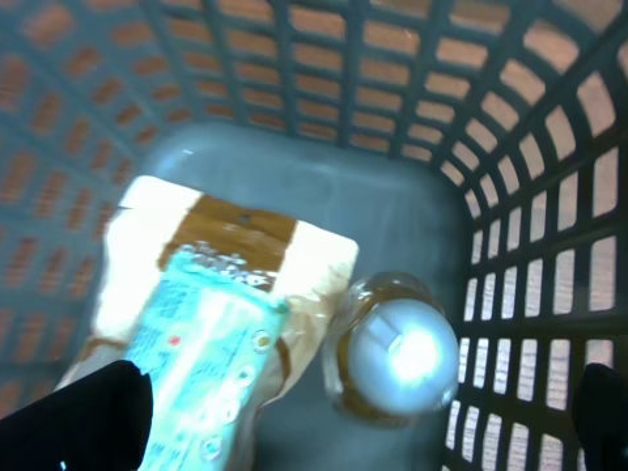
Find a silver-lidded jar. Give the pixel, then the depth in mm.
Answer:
(397, 353), 115 mm

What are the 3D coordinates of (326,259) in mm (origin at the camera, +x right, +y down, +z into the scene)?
(9, 16, 282)

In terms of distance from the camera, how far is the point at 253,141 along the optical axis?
30.9 cm

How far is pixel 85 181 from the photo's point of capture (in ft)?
0.84

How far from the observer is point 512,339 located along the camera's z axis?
0.20 metres

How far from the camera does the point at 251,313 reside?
245 millimetres

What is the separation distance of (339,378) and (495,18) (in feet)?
0.51

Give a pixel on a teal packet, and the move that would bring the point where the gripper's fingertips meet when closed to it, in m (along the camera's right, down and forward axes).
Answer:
(203, 360), offset (-0.065, 0.032, 0.135)

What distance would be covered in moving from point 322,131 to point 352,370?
0.19m

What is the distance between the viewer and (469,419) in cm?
22.2

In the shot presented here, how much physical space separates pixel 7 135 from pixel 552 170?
250mm

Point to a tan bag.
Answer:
(237, 242)

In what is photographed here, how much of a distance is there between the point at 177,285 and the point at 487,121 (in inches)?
7.52

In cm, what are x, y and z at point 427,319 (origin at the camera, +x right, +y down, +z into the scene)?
(3.2, 2.4, 11.7)

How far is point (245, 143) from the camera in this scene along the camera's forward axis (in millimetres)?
311

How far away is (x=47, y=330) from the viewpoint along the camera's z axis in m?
0.24

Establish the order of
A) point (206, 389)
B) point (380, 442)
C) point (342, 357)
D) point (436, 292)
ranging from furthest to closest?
1. point (436, 292)
2. point (380, 442)
3. point (206, 389)
4. point (342, 357)

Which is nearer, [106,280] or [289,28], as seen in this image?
[289,28]

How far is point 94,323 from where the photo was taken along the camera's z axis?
0.812ft

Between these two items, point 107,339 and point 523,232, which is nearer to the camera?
point 523,232
